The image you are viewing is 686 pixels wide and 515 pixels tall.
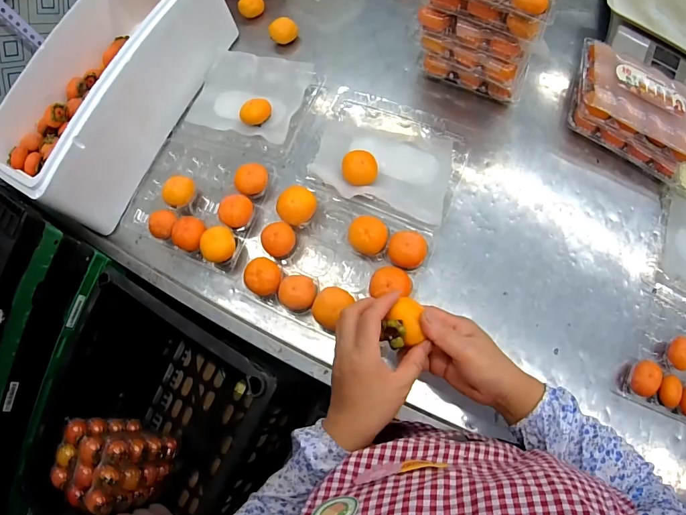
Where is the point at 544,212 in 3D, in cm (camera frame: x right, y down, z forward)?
(29.9, -6.8, 55.5)

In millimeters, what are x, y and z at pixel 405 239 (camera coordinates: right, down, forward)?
(79, -23, 514)

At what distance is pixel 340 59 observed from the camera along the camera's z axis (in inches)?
26.39

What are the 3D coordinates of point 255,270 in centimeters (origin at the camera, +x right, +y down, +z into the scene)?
(-11.4, 1.7, 52.8)

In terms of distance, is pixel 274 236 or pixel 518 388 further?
pixel 274 236

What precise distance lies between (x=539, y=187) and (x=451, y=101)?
203 millimetres

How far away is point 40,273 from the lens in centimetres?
46.6

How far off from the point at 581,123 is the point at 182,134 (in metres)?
0.666

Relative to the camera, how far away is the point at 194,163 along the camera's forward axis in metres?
0.636

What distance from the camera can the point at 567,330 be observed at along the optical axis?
504mm

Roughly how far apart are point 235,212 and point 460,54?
1.341 ft

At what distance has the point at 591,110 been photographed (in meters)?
0.509

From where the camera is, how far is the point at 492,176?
577 mm

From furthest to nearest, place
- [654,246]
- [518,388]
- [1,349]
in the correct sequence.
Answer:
[654,246] → [1,349] → [518,388]

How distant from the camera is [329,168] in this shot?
1.908 ft

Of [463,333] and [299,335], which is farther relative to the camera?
[299,335]

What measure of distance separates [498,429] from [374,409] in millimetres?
231

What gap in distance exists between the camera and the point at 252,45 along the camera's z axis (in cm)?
71.3

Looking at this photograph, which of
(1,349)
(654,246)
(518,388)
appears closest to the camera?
(518,388)

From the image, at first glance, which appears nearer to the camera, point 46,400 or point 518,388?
point 518,388

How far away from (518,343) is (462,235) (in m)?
0.168

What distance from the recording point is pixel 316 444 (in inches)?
13.75

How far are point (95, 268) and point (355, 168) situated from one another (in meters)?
0.432
